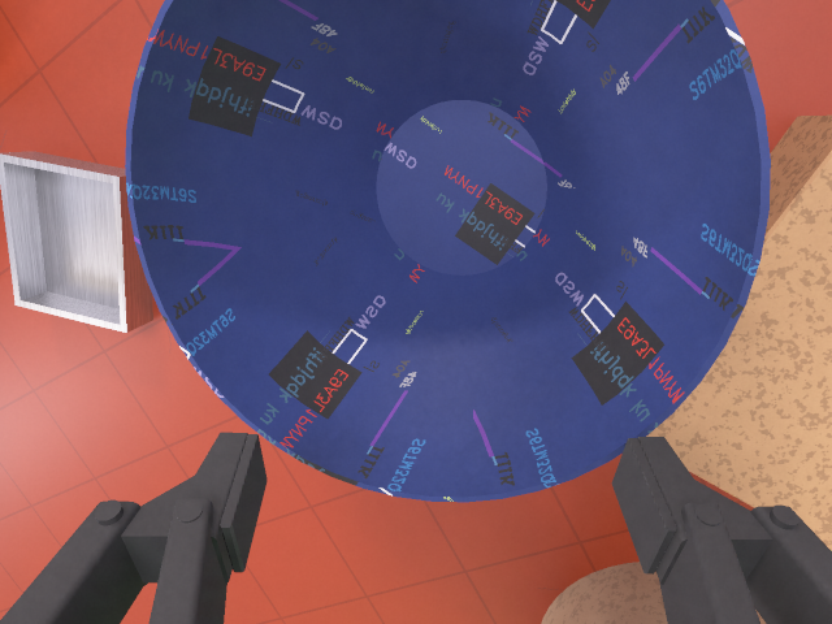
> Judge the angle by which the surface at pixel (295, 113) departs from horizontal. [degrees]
56°
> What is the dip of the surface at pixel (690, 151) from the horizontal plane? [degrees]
63°
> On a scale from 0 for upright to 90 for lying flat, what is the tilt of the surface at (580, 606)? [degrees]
2°
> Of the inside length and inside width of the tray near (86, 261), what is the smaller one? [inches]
2.1 inches
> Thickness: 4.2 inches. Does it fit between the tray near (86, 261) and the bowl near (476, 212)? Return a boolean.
False
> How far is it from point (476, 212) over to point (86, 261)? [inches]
7.1 inches
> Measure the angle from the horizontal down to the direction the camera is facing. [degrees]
67°
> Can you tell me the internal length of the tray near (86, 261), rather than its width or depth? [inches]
2.4 inches
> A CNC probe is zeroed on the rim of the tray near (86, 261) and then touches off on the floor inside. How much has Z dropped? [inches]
0.6 inches
